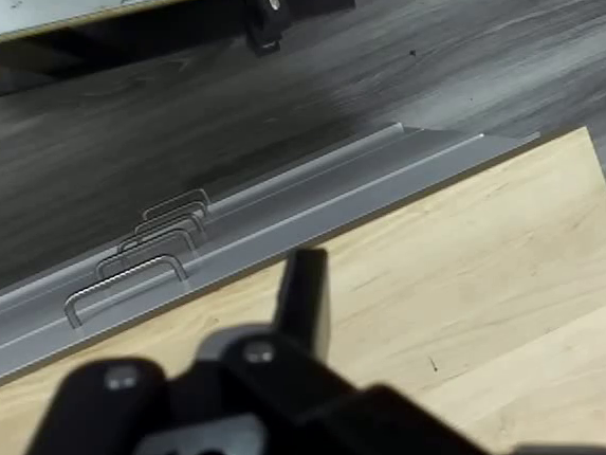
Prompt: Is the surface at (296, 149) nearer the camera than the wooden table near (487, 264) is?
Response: no

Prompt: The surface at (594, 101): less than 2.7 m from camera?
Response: yes

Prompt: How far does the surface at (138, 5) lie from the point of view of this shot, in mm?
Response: approx. 580 mm

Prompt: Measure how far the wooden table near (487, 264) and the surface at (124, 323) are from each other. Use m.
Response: approx. 0.294 m

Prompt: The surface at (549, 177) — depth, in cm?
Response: approx. 62.0 cm

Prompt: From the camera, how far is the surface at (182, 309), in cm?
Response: approx. 61.3 cm

